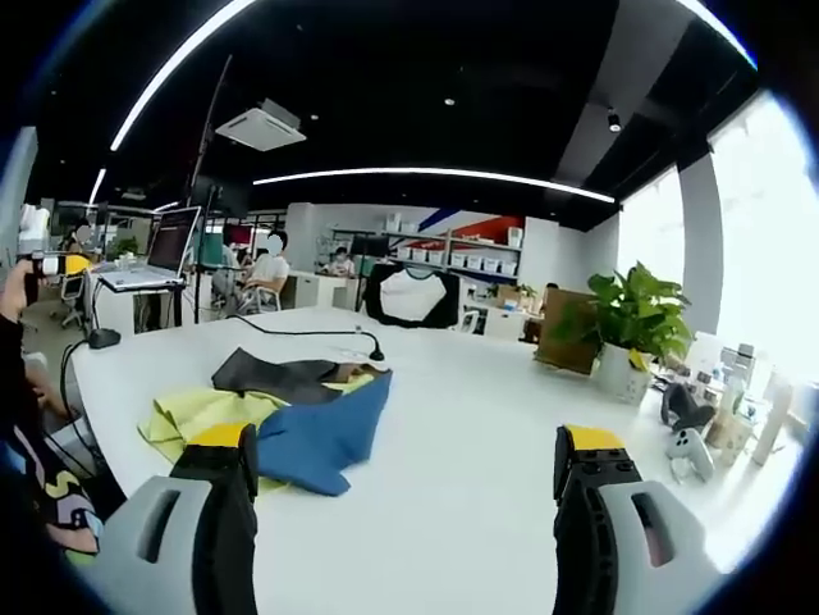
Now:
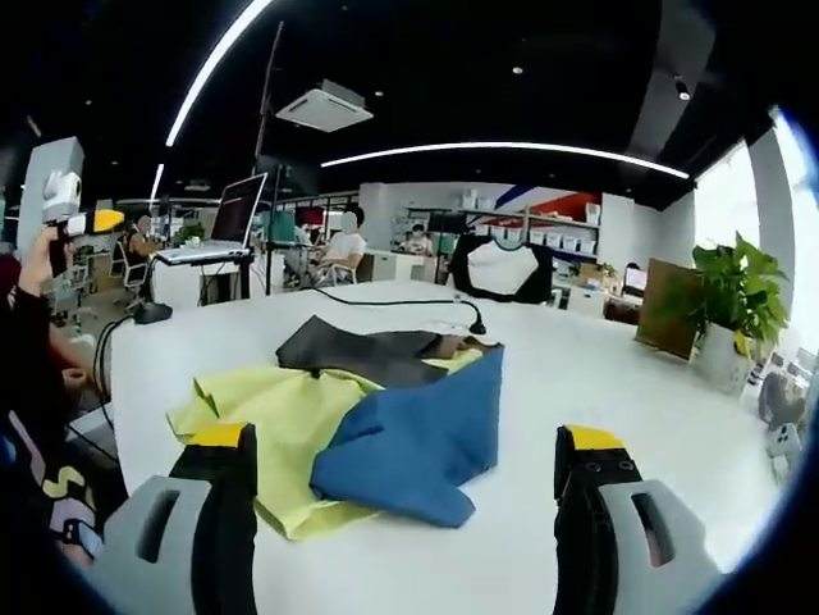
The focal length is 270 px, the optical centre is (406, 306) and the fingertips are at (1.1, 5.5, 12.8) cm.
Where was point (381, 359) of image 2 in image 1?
[290, 383]
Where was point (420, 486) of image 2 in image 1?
[310, 467]
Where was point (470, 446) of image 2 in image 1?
[350, 445]
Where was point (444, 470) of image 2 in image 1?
[330, 460]
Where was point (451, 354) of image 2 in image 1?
[346, 378]
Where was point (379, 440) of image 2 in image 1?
[283, 438]
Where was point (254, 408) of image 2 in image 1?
[201, 420]
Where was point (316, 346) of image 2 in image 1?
[241, 374]
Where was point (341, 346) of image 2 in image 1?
[259, 374]
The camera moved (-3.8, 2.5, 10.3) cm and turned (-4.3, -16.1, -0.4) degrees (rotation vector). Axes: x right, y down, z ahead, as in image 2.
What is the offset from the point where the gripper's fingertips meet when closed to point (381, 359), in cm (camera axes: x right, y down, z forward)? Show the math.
In image 1: (290, 383)
Lens distortion: small
Corrected for the turn = (290, 383) rotated by (4.3, 16.1, 0.4) degrees = (373, 356)
Disparity in x = 373 - 381 = -8 px, too small to triangulate
Depth by eye: about 33.3 cm
Right of the camera = (x - centre x) * depth / focal length = (381 - 406) * 33.3 / 270 = -3.1 cm
Down from the camera = (y - centre y) * depth / focal length = (359 - 306) * 33.3 / 270 = 6.5 cm
From the fingertips = (right, down, depth) - fingertips = (-3.1, 6.5, 33.3) - (1.1, 5.5, 12.8) = (-4.2, 1.0, 20.5) cm
Would the fingertips close on that exact spot? no
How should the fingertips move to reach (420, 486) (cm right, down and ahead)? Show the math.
In image 1: (310, 467)
Lens distortion: too large to triangulate
Depth by eye: about 14.6 cm
Right of the camera: about 0.9 cm
Down from the camera: about 11.6 cm
From the fingertips = (right, down, depth) - fingertips = (0.9, 11.6, 14.6) - (1.1, 5.5, 12.8) = (-0.2, 6.1, 1.8) cm
Would the fingertips close on that exact spot? no
